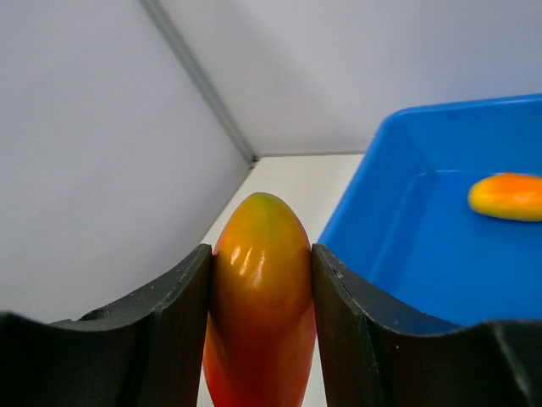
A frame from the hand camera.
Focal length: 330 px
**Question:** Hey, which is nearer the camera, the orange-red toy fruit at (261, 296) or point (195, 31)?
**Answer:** orange-red toy fruit at (261, 296)

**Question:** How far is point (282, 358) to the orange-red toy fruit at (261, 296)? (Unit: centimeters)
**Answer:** 2.7

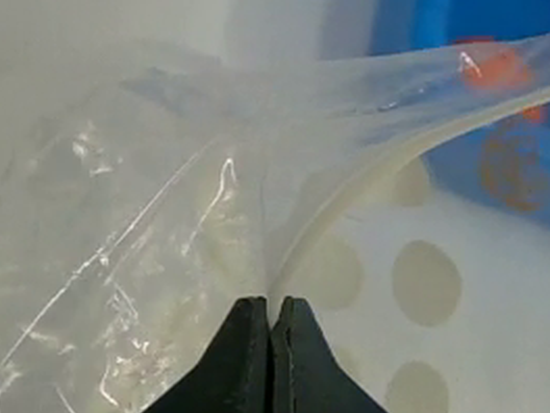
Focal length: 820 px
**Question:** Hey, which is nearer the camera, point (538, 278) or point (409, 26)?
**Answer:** point (409, 26)

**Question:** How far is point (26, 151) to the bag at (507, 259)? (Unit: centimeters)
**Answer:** 28.5

